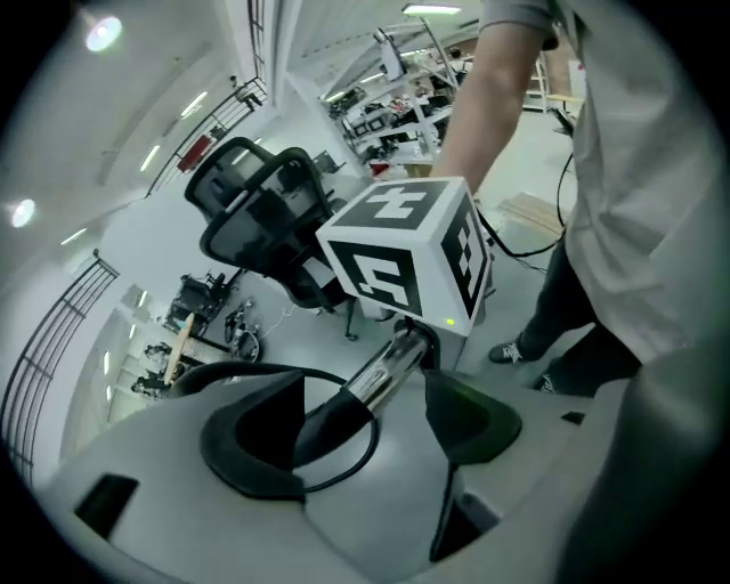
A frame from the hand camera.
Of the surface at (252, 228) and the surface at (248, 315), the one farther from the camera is the surface at (248, 315).
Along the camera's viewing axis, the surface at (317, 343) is 1.42m out.
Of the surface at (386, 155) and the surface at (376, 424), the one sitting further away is the surface at (386, 155).
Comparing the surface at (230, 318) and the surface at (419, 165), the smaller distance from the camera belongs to the surface at (419, 165).
